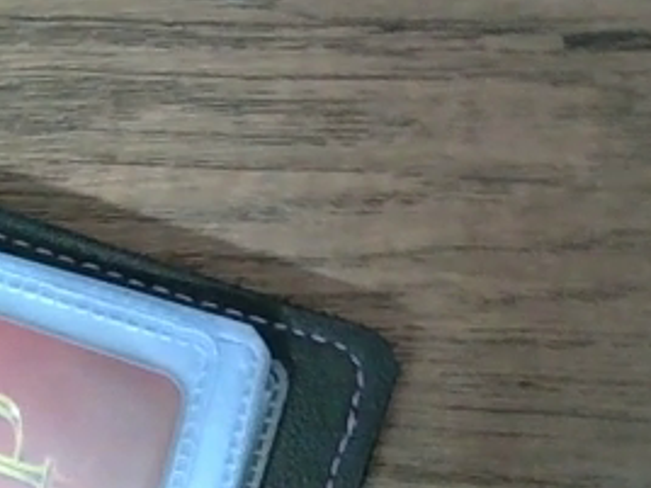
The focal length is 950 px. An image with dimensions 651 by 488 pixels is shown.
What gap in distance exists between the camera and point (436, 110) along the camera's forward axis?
0.113 metres

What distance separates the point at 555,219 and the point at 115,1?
5.9 cm

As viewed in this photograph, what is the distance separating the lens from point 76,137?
12.0 centimetres

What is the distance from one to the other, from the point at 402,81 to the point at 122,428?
52 millimetres

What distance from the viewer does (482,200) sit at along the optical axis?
113 mm

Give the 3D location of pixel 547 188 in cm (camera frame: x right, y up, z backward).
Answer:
(2.6, 0.6, -11.2)

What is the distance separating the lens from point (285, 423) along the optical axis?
11.2 cm

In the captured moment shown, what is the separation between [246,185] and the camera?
117 millimetres

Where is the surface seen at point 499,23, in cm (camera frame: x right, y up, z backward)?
(2.0, 2.5, -11.1)

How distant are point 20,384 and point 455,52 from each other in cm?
6.4

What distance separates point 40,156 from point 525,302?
63 mm

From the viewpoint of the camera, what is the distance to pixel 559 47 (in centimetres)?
11.0

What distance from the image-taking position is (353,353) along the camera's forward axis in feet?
0.373

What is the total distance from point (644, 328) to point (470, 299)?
21mm

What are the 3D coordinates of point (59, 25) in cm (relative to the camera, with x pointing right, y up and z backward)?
(-3.2, 2.6, -11.9)

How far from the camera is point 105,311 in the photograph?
0.363 feet

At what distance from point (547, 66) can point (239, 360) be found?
0.049 metres

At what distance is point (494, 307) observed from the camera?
0.114 meters
